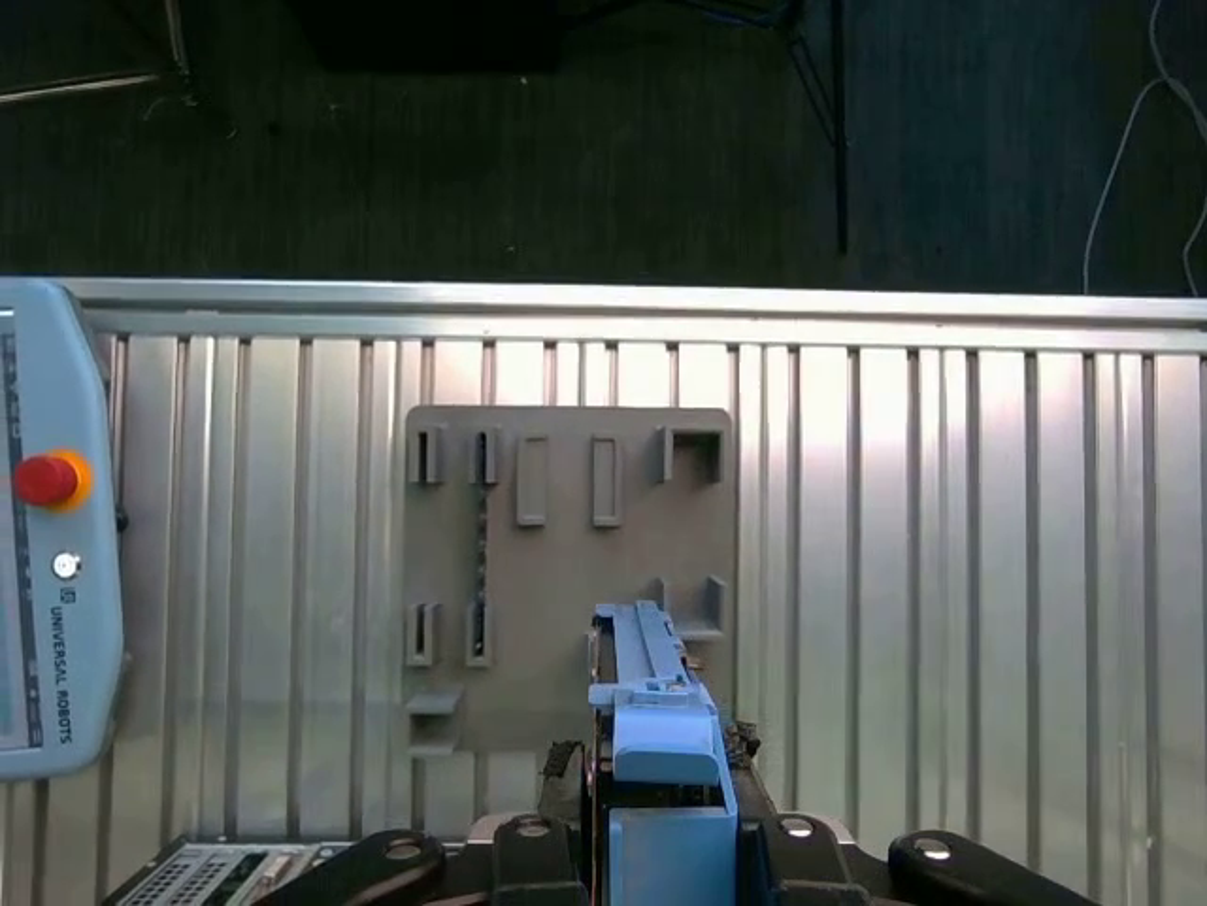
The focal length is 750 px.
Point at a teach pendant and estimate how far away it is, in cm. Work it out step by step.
Position in the image: (59, 587)
Edge pixels: (62, 287), (62, 774)
Apparent size = 774 - 287 = 487 px
Real size ≈ 28.7 cm
Distance = focal length · real size / apparent size = 750 · 28.7 / 487 = 44.2 cm
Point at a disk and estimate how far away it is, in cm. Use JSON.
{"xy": [651, 710], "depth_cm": 13.4}
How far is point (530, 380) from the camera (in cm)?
48.2
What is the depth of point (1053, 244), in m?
1.345
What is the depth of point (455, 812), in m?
0.471
